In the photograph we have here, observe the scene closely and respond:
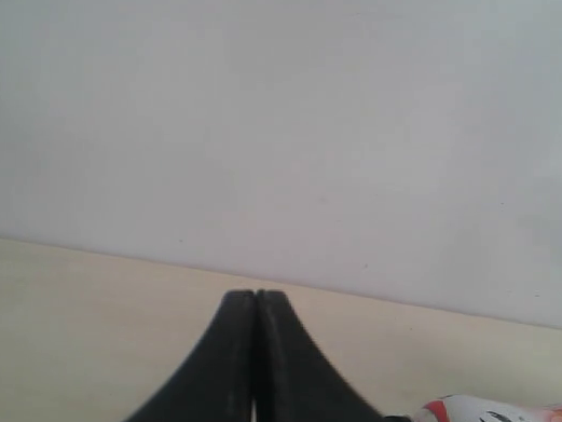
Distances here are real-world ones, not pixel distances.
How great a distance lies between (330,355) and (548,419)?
215 mm

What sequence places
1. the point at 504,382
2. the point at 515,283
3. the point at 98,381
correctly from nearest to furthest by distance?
the point at 98,381 → the point at 504,382 → the point at 515,283

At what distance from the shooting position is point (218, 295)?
2.177 feet

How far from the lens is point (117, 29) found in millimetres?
594

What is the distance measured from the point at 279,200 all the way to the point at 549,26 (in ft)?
1.21

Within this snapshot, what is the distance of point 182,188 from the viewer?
26.58 inches

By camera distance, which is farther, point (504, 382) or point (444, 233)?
point (444, 233)

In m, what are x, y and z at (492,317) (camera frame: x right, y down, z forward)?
(0.293, 0.148, 0.769)

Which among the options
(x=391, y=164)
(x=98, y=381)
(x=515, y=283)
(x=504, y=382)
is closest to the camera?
(x=98, y=381)

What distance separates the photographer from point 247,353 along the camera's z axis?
0.297ft

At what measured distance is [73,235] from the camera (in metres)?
0.70

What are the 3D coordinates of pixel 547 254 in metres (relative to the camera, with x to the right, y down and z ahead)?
(0.354, 0.057, 0.736)

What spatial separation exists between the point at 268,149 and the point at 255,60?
4.31 inches

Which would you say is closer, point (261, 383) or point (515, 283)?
point (261, 383)

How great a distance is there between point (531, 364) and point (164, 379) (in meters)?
0.44

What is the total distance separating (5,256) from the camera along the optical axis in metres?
0.65

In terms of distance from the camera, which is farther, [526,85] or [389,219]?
[389,219]

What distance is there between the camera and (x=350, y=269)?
732 mm

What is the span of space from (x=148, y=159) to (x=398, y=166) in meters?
0.32

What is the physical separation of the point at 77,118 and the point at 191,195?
169 millimetres

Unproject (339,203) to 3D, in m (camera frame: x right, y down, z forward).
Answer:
(0.075, -0.010, 0.693)

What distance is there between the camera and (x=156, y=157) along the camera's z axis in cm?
65.7

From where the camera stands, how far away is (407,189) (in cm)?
69.0
